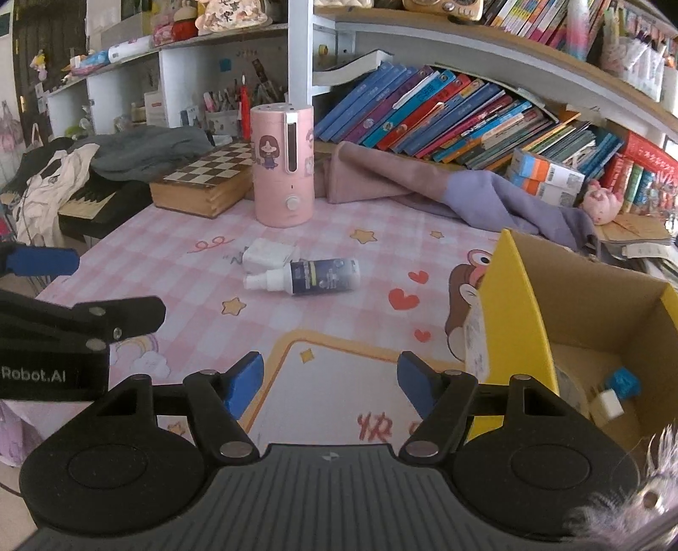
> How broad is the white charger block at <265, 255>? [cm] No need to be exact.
Around 6cm.
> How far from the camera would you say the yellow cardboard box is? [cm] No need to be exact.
Around 25cm.
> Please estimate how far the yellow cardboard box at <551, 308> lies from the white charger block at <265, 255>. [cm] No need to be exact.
Around 30cm.
